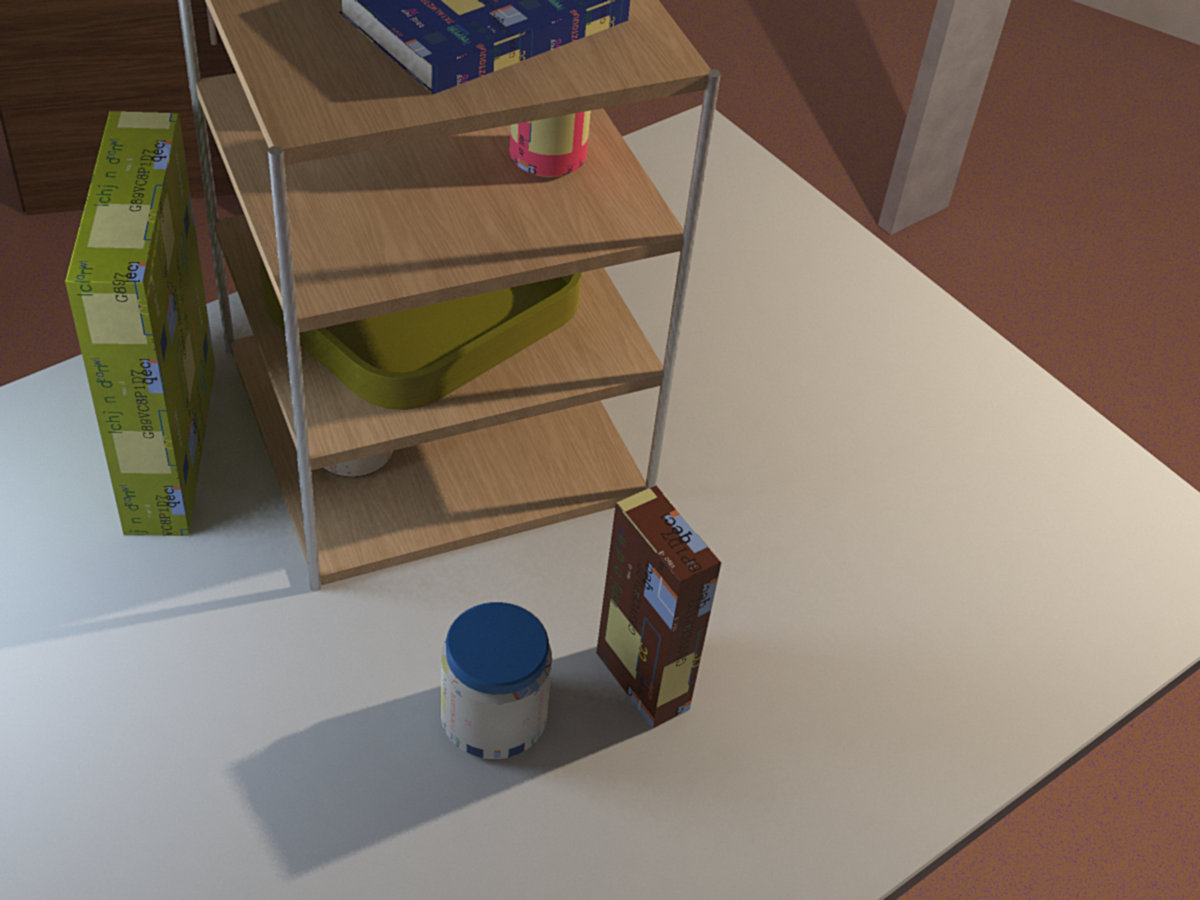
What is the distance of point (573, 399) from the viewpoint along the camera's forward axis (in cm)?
132.0

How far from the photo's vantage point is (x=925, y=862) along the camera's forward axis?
4.043 ft

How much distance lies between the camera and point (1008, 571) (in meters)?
1.439

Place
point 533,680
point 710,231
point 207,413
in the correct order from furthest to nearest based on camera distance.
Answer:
point 710,231
point 207,413
point 533,680

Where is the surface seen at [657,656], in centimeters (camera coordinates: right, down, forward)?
(4.5, 16.2, 123.3)

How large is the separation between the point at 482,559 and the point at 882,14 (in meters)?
2.709

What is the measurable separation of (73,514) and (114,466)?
109mm

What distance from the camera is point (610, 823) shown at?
1234mm

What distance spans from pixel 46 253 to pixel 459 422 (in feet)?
6.336

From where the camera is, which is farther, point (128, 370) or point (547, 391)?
point (547, 391)

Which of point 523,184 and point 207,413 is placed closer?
point 523,184

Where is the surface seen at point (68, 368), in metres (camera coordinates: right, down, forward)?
(-0.513, -0.079, 1.519)

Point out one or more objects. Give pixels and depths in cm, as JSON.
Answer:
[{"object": "box", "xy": [656, 605], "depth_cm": 120.0}]

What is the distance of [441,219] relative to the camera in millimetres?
1224

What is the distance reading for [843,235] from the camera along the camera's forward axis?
1.748 m

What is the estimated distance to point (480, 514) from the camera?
4.654 ft

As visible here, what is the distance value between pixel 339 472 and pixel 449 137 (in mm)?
328

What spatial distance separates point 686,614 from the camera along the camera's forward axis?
3.904 feet
